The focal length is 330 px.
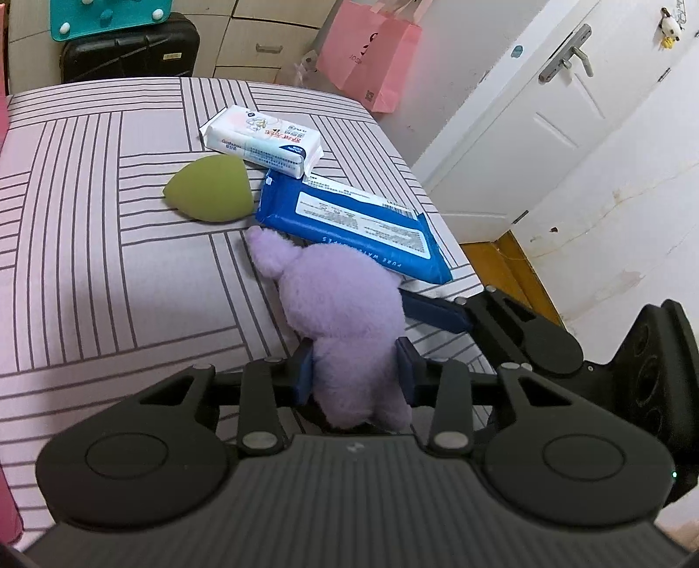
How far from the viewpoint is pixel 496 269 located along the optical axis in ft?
5.141

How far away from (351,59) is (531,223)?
122.1 centimetres

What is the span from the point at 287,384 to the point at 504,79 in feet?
2.608

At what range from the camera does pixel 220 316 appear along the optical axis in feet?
0.522

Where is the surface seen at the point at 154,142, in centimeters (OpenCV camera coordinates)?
(-14.6, -9.3, 19.5)

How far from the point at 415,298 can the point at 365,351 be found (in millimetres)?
67

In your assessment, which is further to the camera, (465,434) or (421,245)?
(421,245)

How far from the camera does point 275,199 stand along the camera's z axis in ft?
0.629

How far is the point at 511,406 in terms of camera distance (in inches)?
2.77

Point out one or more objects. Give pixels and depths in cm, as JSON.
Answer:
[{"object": "white tissue pack", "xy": [262, 140], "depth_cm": 20.7}, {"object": "black suitcase", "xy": [127, 48], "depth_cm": 45.8}, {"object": "purple plush toy", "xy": [345, 306], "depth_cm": 14.3}, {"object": "pink paper bag", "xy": [371, 53], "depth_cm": 72.3}, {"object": "white door", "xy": [546, 114], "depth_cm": 78.2}, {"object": "green teardrop sponge", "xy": [210, 195], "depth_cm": 16.5}]

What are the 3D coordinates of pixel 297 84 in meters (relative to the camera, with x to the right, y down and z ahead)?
(-0.193, -0.640, 0.993)

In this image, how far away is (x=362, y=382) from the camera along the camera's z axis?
13.2 cm

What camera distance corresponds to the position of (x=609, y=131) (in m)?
1.014

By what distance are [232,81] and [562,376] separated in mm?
371

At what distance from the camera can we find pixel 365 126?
1.128ft

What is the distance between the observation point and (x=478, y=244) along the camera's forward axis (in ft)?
5.254

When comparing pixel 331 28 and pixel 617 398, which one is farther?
pixel 331 28

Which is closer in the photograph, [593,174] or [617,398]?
[617,398]
